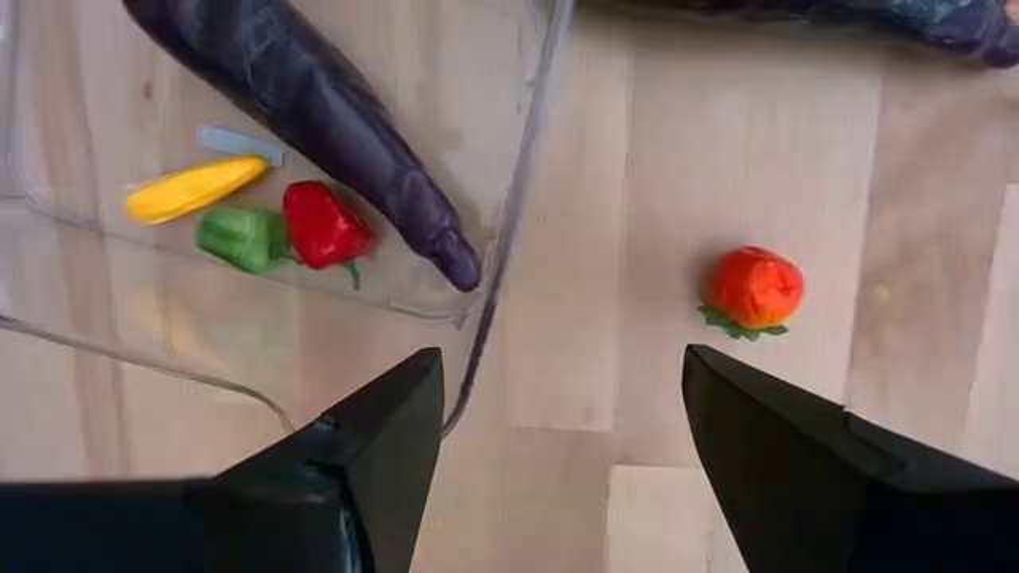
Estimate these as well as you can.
Edge to edge, how wide is the small red pepper near (325, 226)?
A: 6 mm
B: 27 mm
C: 12 mm
Answer: B
The small red pepper near (325, 226) to the small orange fruit near (753, 287), how far?
A: 165 mm
B: 87 mm
C: 312 mm
D: 591 mm
Answer: A
Tell me how far into the scene the small orange fruit near (753, 287) sits, measured from the camera.
A: 310 mm
B: 186 mm
Answer: B
Estimate how far from the lens the eggplant near (311, 104) is.
A: 259 mm
B: 516 mm
C: 184 mm
D: 366 mm
Answer: C
